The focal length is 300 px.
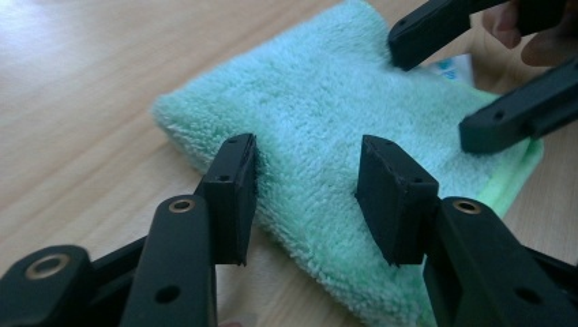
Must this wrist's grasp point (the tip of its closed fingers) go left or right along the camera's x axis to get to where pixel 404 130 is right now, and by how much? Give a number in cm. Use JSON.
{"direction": "right", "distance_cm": 3.8}

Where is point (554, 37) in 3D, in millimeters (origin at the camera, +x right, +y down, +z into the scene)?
(143, -68, 158)

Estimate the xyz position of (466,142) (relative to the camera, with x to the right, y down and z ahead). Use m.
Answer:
(0.069, -0.008, 0.115)

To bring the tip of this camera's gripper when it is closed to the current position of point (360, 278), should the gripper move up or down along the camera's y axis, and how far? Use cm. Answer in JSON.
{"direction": "down", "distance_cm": 3.1}

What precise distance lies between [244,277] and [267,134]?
5.3 centimetres

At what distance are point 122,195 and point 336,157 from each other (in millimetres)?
85

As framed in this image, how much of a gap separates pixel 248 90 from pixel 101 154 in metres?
0.07

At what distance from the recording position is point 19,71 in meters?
0.14

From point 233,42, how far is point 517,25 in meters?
0.16

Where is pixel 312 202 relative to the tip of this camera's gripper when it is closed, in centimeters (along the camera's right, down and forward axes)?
(-0.2, 1.1, -1.5)

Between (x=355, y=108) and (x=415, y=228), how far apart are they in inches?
2.48

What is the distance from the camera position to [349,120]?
11.9cm

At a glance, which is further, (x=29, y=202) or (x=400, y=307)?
(x=29, y=202)

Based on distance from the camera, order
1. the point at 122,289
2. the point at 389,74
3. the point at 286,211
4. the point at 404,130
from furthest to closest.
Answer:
the point at 389,74
the point at 404,130
the point at 286,211
the point at 122,289

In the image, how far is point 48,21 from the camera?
0.16 metres

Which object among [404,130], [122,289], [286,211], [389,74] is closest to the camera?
[122,289]

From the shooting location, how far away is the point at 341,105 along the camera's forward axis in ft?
0.40

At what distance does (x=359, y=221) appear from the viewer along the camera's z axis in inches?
3.77

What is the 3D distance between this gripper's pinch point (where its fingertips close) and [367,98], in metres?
0.04

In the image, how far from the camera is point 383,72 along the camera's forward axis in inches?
5.73

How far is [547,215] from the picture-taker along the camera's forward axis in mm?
142

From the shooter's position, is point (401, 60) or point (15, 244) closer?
point (15, 244)

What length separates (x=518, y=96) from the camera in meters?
0.10

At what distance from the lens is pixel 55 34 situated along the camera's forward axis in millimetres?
157

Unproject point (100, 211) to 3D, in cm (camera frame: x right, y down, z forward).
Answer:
(-7.2, 1.8, 11.2)

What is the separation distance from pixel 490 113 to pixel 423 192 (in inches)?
2.18
